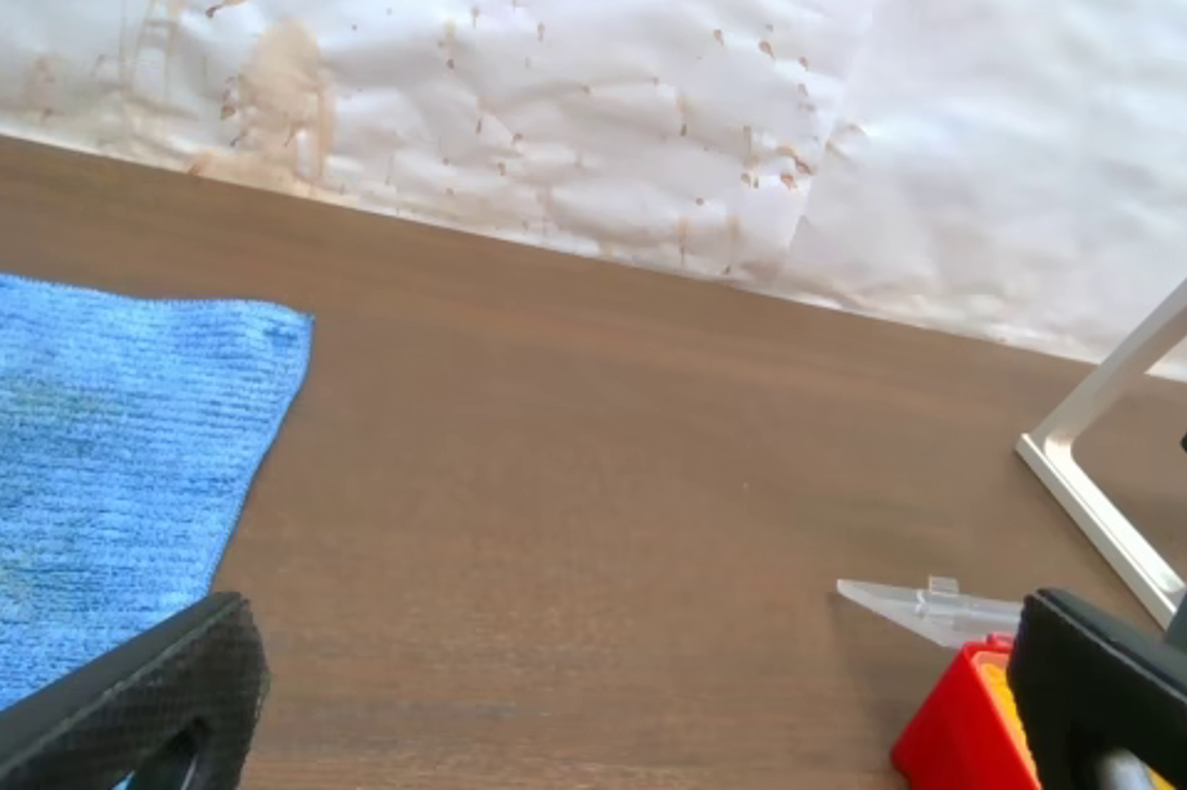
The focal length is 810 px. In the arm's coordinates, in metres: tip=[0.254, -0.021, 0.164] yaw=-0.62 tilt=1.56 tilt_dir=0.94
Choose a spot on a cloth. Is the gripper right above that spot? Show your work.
Cloth: at (65, 409)
Where the gripper would land: below the image
Gap right in the image ≈ -0.205 m
Gap up in the image ≈ 0.199 m
Image right, in the arm's axes = (cos(yaw), sin(yaw)) = (cos(-0.62), sin(-0.62)) = (0.814, -0.581)
Image up, in the arm's axes = (-sin(yaw), cos(yaw)) = (0.581, 0.814)
Move = gap right * image right + gap up * image up = -0.205 * (0.814, -0.581) + 0.199 * (0.581, 0.814) = (-0.051, 0.281) m
Goal = tip + move = (0.254, -0.021) + (-0.051, 0.281) = (0.203, 0.260) m
Length of the move = sqrt((-0.051)^2 + 0.281^2) = 0.286 m
Lined up (within 0.02 m)? 0.286 >= 0.02, so no
